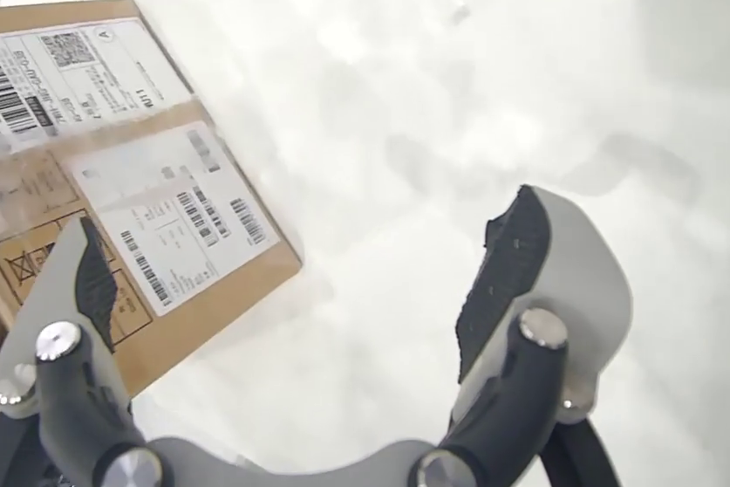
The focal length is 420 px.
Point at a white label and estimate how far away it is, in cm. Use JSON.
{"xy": [175, 208], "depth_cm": 24.8}
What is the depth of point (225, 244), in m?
0.256
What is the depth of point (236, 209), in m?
0.270
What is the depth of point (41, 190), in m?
0.213
